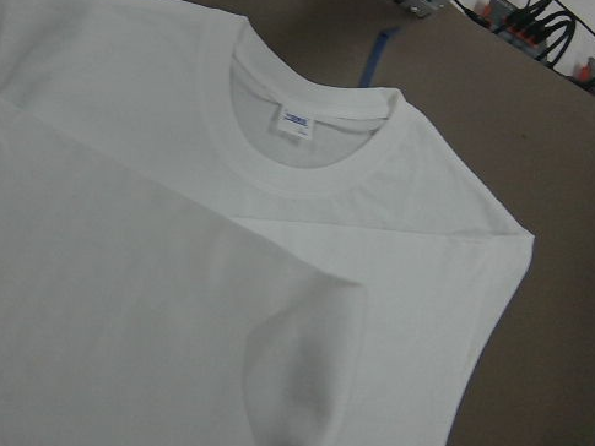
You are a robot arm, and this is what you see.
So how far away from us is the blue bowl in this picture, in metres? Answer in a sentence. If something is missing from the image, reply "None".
None
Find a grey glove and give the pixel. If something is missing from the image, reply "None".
None
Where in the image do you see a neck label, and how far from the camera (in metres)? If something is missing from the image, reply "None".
x=297, y=121, 0.459 metres
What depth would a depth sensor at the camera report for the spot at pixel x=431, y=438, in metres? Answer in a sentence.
The range from the camera to the spot at pixel x=431, y=438 is 0.512 metres.
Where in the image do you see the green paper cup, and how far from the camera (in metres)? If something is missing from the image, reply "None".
None
